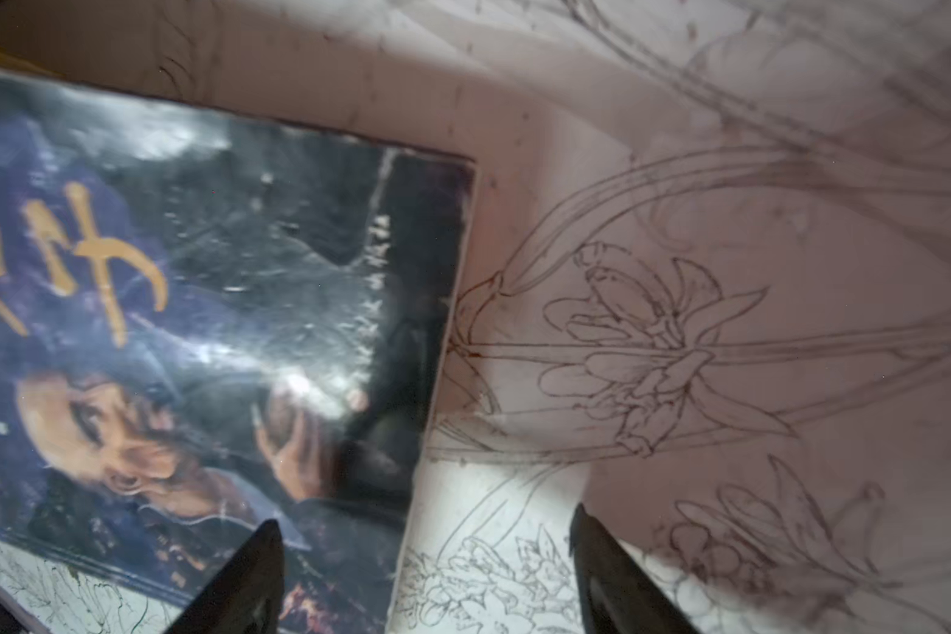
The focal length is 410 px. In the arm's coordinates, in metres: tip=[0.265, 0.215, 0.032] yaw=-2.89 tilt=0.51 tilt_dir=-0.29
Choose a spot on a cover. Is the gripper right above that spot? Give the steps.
Cover: pixel (153, 294)
Spot straight below the gripper: (457, 482)
Offset right in the image ≈ -0.063 m
Offset up in the image ≈ 0.052 m
Image right, in the arm's axes = (cos(yaw), sin(yaw)) = (cos(-2.89), sin(-2.89)) = (-0.969, -0.249)
Image up, in the arm's axes = (-sin(yaw), cos(yaw)) = (0.249, -0.969)
Move = offset right × image right + offset up × image up = -0.063 × (-0.969, -0.249) + 0.052 × (0.249, -0.969) = (0.074, -0.035) m
Goal = tip + move = (0.265, 0.215) + (0.074, -0.035) = (0.339, 0.180) m
Length of the move = √(0.074² + (-0.035)²) = 0.082 m
Lined up (within 0.02 m)? 0.082 ≥ 0.02, so no
